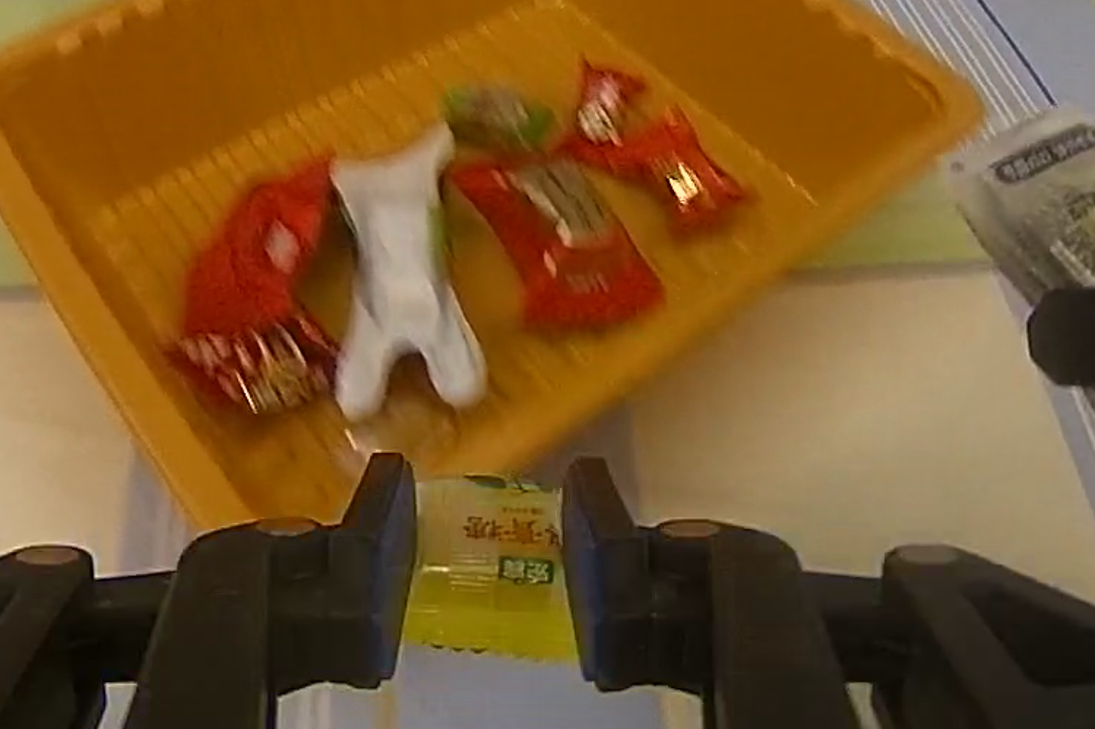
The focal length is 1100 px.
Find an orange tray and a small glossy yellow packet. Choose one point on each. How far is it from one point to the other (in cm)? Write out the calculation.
Orange tray: at (111, 138), depth ~ 35.9 cm
Small glossy yellow packet: at (486, 592), depth ~ 13.5 cm
Difference in the image plane ~ 15.1 cm
Depth difference = 35.9 - 13.5 = 22.4 cm
Distance = sqrt(difference in the image plane**2 + depth difference**2) = sqrt(15.1**2 + 22.4**2) = 27.0 cm
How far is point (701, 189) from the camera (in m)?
0.371
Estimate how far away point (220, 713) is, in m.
0.069
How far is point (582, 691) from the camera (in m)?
0.264
